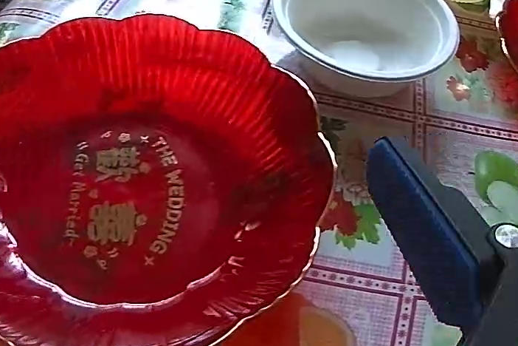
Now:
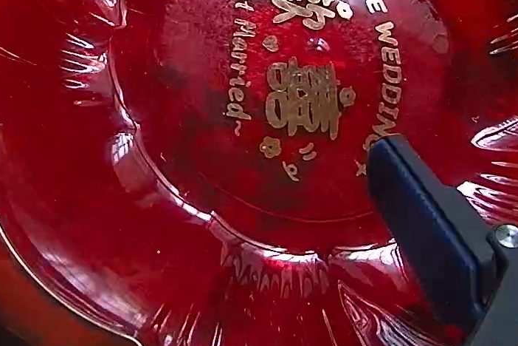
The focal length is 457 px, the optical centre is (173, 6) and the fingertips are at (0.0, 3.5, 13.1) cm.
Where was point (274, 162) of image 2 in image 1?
[91, 259]
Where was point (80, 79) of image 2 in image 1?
out of view
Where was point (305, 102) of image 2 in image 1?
[112, 225]
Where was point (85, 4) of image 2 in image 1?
out of view
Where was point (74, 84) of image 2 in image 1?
out of view
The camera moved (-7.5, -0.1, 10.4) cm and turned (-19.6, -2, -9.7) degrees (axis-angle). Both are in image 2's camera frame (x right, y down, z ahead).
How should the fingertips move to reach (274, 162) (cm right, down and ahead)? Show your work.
Match in image 1: (91, 259)
Lens distortion: too large to triangulate
Depth by eye ≈ 12.1 cm
Right of the camera ≈ 2.8 cm
Down from the camera ≈ 4.4 cm
From the fingertips = (right, down, depth) − fingertips = (2.8, 4.4, 12.1) − (0.0, 3.5, 13.1) = (2.8, 0.9, -1.0) cm
If I closed now, would that point be between the fingertips? maybe
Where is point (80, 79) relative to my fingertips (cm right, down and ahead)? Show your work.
Match in image 1: out of view, so can't triangulate
Depth by eye ≈ 12.0 cm
Right of the camera = (x − centre x) × depth / focal length = (80 − 173) × 12.0 / 457 = -2.4 cm
Down from the camera = (y − centre y) × depth / focal length = (79 − 6) × 12.0 / 457 = 1.9 cm
From the fingertips = (right, down, depth) − fingertips = (-2.4, 1.9, 12.0) − (0.0, 3.5, 13.1) = (-2.4, -1.6, -1.1) cm
If I closed now, would that point be between the fingertips? maybe
